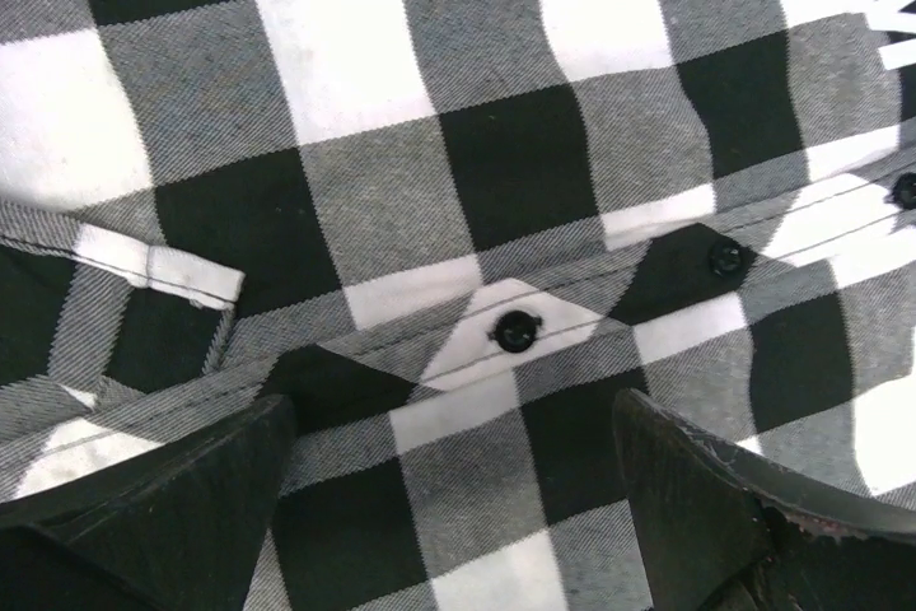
(1) Would you need to slide right to line up with the black buttons located at (517, 330)? (yes/no)
Solution: Yes.
(2) How much more forward travel do the fingers need to be level with the black buttons located at (517, 330), in inches? Digits only.
Solution: 0.9
